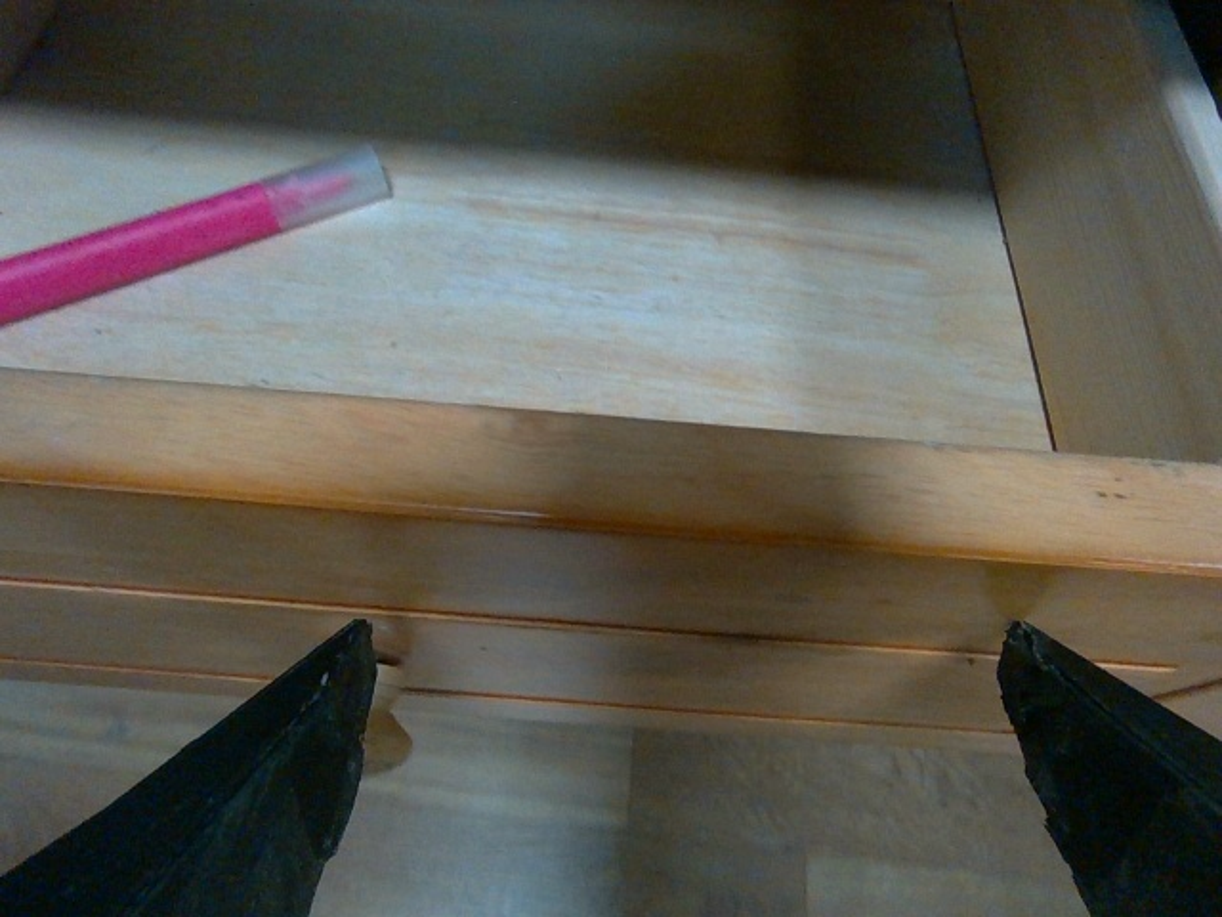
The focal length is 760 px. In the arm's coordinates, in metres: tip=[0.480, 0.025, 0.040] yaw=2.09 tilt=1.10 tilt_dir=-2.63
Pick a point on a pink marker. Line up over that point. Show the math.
Pink marker: at (65, 272)
Spot straight below the gripper: (671, 638)
Gap right in the picture ≈ -0.156 m
Gap up in the picture ≈ 0.119 m
Picture right, in the arm's axes = (cos(yaw), sin(yaw)) = (cos(2.09), sin(2.09)) = (-0.496, 0.868)
Picture up, in the arm's axes = (-sin(yaw), cos(yaw)) = (-0.868, -0.496)
Move = gap right × picture right + gap up × picture up = -0.156 × (-0.496, 0.868) + 0.119 × (-0.868, -0.496) = (-0.026, -0.194) m
Goal = tip + move = (0.480, 0.025) + (-0.026, -0.194) = (0.454, -0.169) m
Length of the move = √((-0.026)² + (-0.194)²) = 0.196 m
Already lined up (within 0.02 m)? 0.196 ≥ 0.02, so no
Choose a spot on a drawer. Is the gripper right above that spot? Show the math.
Drawer: at (760, 354)
Spot straight below the gripper: (671, 638)
Gap right in the picture ≈ 0.036 m
Gap up in the picture ≈ 0.109 m
Picture right, in the arm's axes = (cos(yaw), sin(yaw)) = (cos(2.09), sin(2.09)) = (-0.496, 0.868)
Picture up, in the arm's axes = (-sin(yaw), cos(yaw)) = (-0.868, -0.496)
Move = gap right × picture right + gap up × picture up = 0.036 × (-0.496, 0.868) + 0.109 × (-0.868, -0.496) = (-0.112, -0.023) m
Goal = tip + move = (0.480, 0.025) + (-0.112, -0.023) = (0.368, 0.002) m
Length of the move = √((-0.112)² + (-0.023)²) = 0.114 m
Lined up (within 0.02 m)? 0.114 ≥ 0.02, so no
